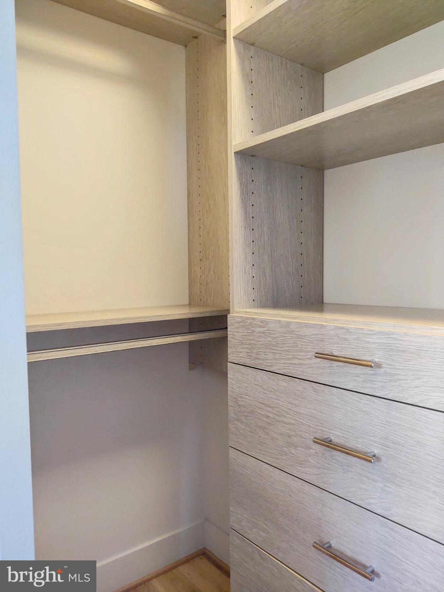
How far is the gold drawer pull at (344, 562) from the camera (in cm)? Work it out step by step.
Endpoints: (314, 542), (375, 576)
Real size: about 14.0 cm
Size in pixels = sqrt((375 - 314)^2 + (576 - 542)^2) = 70 px
Focal length: about 460 px
Distance from the camera = focal length * real size / size in pixels = 460 * 14.0 / 70 = 92.0 cm
